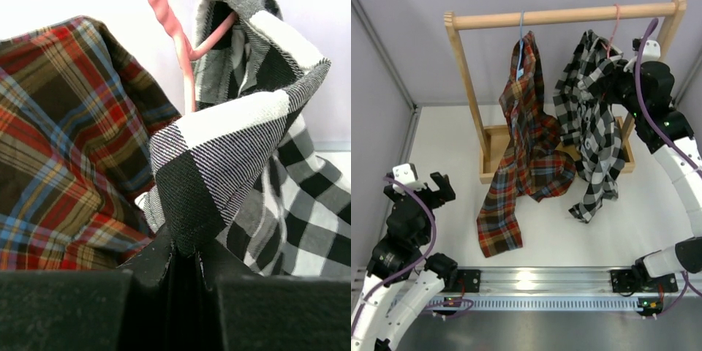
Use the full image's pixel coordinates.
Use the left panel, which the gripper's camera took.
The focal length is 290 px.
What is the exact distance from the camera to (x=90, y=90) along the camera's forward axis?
334 millimetres

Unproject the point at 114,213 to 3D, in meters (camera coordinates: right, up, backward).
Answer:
(-0.078, -0.049, -0.375)

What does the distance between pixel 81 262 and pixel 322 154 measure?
49.6cm

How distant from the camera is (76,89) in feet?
1.050

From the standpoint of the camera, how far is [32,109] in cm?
28.2

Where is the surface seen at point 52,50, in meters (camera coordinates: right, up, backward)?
(-0.121, 0.122, -0.288)

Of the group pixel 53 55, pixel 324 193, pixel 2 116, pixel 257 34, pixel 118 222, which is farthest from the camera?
pixel 324 193

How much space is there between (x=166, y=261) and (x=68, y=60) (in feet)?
0.920

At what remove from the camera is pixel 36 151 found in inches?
11.19

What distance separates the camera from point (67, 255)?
0.355 meters

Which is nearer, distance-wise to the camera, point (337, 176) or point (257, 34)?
point (257, 34)

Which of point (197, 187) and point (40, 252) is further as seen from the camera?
point (40, 252)

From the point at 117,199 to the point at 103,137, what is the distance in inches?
3.38

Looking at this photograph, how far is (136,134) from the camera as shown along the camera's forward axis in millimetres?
412

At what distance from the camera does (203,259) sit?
9.0 centimetres

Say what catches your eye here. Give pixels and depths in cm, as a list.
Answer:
- shirt (231, 140): 8.9 cm

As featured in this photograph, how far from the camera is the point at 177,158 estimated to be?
0.089 metres

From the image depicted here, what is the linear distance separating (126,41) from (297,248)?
0.436 meters
